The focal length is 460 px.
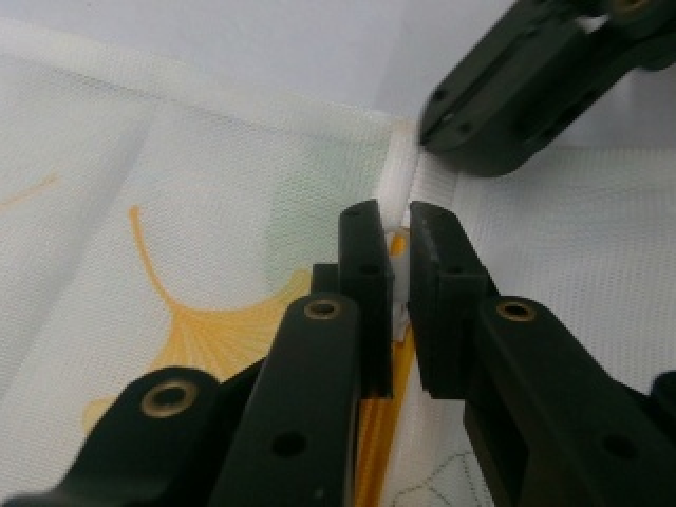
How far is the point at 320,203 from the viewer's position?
119mm

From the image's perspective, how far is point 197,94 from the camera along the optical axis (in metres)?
0.131

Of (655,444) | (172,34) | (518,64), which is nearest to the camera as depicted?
(655,444)

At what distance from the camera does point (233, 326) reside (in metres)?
0.107

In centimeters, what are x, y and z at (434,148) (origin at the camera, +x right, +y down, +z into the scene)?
(2.2, -2.4, 10.3)

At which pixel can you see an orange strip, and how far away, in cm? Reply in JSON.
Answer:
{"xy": [379, 432], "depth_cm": 9.8}

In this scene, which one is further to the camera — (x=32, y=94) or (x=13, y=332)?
(x=32, y=94)

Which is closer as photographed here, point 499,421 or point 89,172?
point 499,421

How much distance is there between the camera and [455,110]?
0.328ft

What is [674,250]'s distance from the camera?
0.104 meters

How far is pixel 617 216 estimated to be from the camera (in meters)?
0.107

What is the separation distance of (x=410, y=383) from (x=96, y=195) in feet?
0.296

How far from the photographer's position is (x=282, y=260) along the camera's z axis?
0.372 ft

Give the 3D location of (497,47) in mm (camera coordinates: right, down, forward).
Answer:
(33, -43, 93)

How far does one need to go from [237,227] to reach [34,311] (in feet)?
0.161

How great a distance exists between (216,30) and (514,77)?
94 mm

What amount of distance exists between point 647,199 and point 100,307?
0.133 m

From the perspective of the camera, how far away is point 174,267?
4.42 inches
